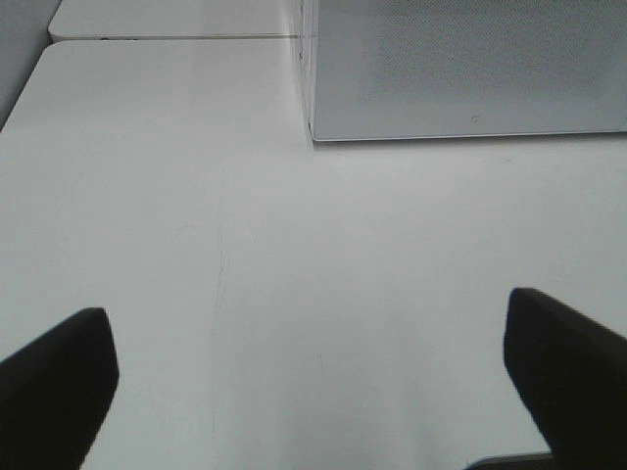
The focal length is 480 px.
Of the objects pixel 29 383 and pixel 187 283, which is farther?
pixel 187 283

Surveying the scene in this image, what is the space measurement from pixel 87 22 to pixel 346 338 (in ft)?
2.012

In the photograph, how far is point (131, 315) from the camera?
39.6cm

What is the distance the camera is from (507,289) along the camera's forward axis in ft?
1.371

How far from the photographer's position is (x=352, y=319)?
0.396 m

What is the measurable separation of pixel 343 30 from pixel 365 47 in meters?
0.031

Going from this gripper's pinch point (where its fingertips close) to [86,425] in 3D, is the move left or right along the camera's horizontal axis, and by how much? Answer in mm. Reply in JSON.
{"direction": "left", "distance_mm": 49}

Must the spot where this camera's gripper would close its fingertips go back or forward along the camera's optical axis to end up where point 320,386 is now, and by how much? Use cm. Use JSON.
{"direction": "forward", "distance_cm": 23.8}

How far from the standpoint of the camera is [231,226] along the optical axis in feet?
1.510

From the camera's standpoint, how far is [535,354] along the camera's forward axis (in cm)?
10.8

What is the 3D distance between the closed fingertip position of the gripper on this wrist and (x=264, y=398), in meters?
0.256

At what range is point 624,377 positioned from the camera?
8.1 cm

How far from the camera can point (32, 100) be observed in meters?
0.586

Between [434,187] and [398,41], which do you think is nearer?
[398,41]

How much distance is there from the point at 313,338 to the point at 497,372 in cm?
14.1

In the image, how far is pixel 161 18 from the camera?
2.380ft

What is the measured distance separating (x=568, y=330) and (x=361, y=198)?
393 millimetres

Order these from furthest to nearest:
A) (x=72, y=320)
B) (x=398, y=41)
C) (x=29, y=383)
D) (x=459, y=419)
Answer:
(x=398, y=41) → (x=459, y=419) → (x=72, y=320) → (x=29, y=383)

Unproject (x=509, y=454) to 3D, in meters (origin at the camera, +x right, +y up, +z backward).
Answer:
(0.135, -0.164, -0.331)

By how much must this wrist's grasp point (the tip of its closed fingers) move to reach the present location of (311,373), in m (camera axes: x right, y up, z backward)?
(0.000, -0.089, -0.245)

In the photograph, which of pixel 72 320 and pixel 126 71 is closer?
pixel 72 320

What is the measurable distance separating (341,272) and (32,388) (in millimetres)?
348

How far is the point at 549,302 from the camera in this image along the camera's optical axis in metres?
0.109

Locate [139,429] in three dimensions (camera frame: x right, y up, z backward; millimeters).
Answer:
(-119, -149, -338)

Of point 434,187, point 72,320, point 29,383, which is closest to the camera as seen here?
point 29,383

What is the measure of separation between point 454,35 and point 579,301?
0.841 feet

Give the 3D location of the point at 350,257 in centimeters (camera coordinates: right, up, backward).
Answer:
(3.5, -3.9, -43.8)
